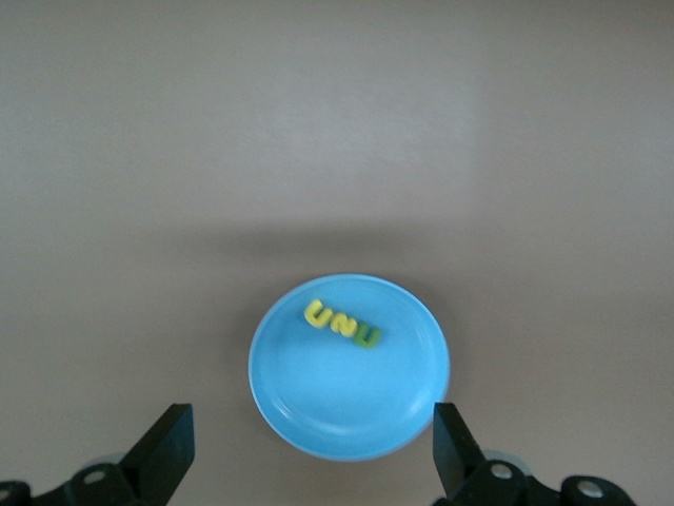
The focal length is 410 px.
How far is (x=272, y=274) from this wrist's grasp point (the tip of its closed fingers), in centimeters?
25.4

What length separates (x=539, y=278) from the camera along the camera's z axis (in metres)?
0.416

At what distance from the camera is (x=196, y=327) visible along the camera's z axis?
41.6 cm

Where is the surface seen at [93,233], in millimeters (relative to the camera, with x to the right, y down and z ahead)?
(-241, -24, 395)

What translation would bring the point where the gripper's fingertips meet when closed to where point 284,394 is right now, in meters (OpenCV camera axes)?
(-0.047, 0.079, 0.255)

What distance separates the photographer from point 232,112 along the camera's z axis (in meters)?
0.378

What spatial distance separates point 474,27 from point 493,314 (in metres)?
0.276

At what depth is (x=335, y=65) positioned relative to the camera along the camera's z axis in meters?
0.373

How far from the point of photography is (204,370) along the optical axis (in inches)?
16.72

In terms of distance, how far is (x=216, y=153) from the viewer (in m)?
0.385

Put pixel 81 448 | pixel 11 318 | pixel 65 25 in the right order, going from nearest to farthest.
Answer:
pixel 65 25, pixel 11 318, pixel 81 448

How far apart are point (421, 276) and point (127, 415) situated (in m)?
0.343

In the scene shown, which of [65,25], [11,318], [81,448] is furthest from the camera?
[81,448]

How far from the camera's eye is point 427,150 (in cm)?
38.9

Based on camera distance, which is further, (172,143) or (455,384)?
(455,384)

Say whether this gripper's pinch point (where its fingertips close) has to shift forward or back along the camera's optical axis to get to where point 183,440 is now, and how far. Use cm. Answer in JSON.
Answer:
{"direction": "back", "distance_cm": 2.2}

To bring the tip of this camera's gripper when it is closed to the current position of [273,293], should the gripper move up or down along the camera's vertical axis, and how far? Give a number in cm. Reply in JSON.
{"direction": "up", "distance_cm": 2.6}

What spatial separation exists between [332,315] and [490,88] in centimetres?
26.5

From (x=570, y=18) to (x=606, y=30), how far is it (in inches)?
1.40

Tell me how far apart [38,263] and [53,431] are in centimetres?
18.4

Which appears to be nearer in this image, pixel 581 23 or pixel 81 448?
pixel 581 23

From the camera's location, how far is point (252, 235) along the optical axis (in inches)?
15.74

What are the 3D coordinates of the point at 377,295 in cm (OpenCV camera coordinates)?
(3.7, 3.7, 40.2)

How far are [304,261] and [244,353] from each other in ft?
0.379

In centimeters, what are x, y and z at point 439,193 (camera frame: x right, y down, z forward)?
(9.7, -6.2, 39.7)

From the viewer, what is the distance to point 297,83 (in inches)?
14.77

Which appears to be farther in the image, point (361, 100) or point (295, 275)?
point (295, 275)
